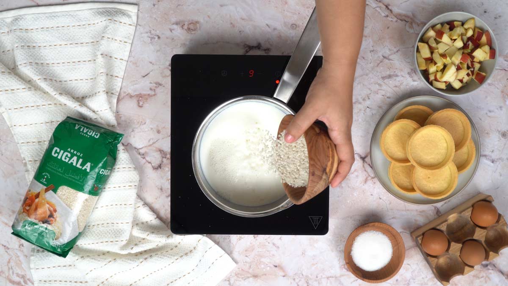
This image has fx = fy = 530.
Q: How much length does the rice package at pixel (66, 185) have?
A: around 8.3 inches
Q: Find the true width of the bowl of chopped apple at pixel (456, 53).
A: around 5.1 inches
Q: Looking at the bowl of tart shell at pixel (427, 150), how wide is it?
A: around 6.2 inches
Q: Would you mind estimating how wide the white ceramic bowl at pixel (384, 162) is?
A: around 7.1 inches
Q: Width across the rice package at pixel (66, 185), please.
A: around 4.1 inches
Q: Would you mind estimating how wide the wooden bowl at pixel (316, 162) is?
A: around 3.9 inches
